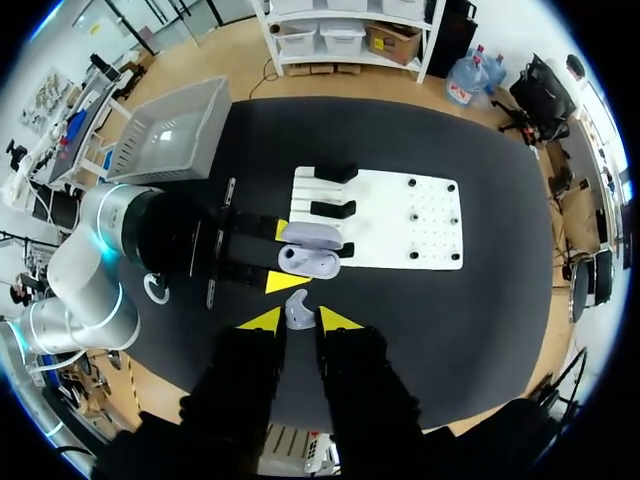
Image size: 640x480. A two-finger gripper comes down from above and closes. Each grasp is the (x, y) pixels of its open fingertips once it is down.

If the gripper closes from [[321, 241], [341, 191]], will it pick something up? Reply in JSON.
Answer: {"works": false, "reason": "blocked"}

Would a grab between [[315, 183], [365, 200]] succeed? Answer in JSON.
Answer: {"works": false, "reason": "slips"}

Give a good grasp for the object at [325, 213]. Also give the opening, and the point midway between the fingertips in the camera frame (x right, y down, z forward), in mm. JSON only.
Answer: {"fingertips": [[304, 214], [361, 208]], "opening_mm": 88, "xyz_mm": [38, -34, 318]}

